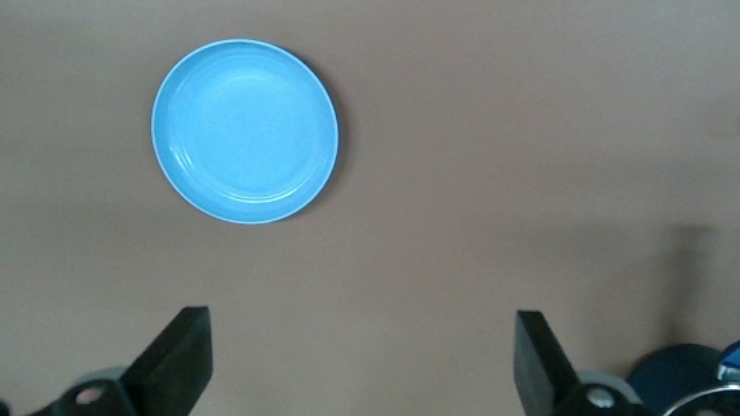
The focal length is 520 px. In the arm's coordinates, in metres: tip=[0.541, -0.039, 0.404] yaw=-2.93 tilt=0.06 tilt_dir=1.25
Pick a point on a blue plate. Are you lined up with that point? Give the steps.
Blue plate: at (246, 130)
Going straight down, the gripper lands at: (398, 128)
Gap right in the picture ≈ -0.165 m
Gap up in the picture ≈ 0.001 m
Picture right, in the arm's axes = (cos(yaw), sin(yaw)) = (cos(-2.93), sin(-2.93)) = (-0.978, -0.210)
Picture up, in the arm's axes = (-sin(yaw), cos(yaw)) = (0.210, -0.978)
Move = gap right × picture right + gap up × picture up = -0.165 × (-0.978, -0.210) + 0.001 × (0.210, -0.978) = (0.162, 0.034) m
Goal = tip + move = (0.541, -0.039) + (0.162, 0.034) = (0.703, -0.005) m
Distance to move = √(0.162² + 0.034²) = 0.166 m
Lined up (within 0.02 m)? 0.166 ≥ 0.02, so no
